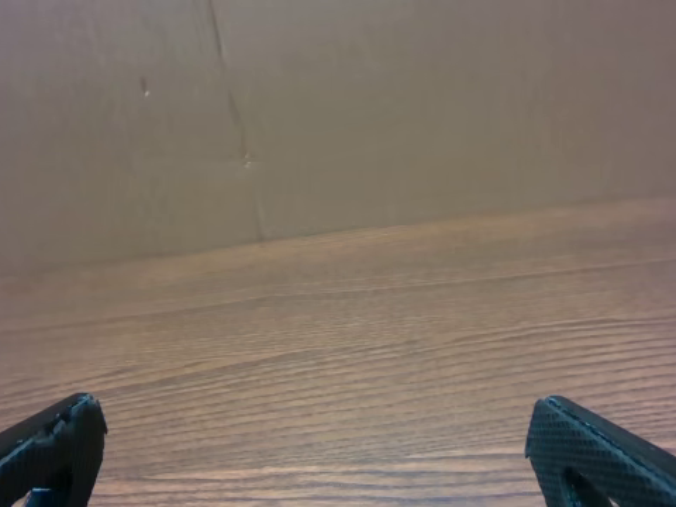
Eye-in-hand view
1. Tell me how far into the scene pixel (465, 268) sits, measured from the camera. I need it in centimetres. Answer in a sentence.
The z-distance from the camera to pixel (465, 268) is 50.8 centimetres.
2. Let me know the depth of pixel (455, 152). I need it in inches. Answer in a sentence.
The z-distance from the camera to pixel (455, 152) is 23.4 inches.
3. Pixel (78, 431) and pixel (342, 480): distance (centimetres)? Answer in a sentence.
Measured point to point, pixel (78, 431) and pixel (342, 480) are 24.0 centimetres apart.
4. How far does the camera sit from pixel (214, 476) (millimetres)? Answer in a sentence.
Pixel (214, 476) lies at roughly 302 millimetres from the camera.
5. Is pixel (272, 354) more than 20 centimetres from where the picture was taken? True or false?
true
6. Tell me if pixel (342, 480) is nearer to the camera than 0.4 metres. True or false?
true
